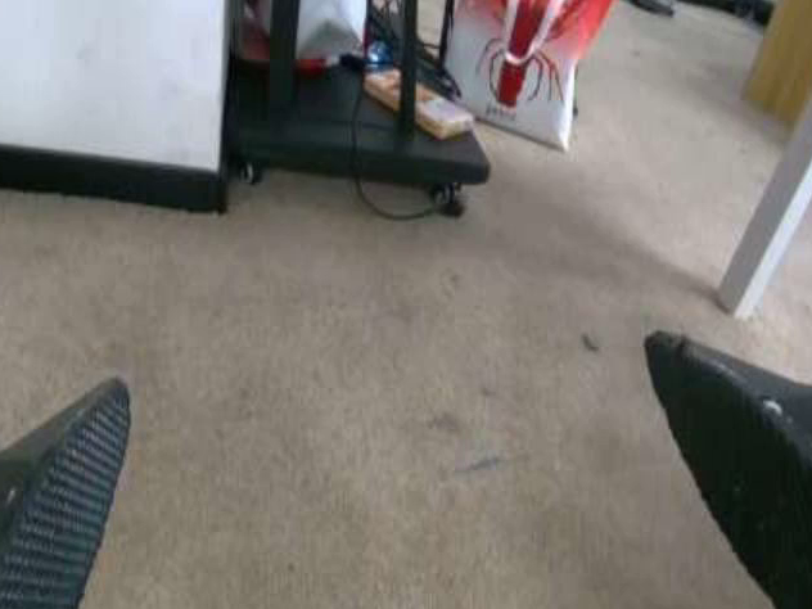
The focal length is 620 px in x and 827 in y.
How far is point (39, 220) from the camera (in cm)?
78.2
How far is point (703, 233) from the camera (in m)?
1.126
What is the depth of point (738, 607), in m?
0.566
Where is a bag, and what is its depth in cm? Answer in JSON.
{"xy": [535, 3], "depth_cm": 116.7}
